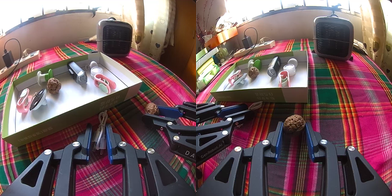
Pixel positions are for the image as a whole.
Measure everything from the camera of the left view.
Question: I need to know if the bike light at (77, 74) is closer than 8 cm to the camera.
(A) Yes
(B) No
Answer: (B) No

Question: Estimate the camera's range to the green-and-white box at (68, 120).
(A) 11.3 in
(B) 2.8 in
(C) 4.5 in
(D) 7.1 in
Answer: (C) 4.5 in

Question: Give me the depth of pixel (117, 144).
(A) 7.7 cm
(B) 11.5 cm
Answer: (A) 7.7 cm

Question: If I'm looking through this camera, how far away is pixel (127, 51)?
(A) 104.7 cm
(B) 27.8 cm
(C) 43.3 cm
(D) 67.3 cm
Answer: (B) 27.8 cm

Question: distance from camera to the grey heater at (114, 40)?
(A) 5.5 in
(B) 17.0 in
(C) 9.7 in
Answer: (C) 9.7 in

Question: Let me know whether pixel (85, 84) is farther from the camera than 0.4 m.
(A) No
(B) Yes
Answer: (A) No

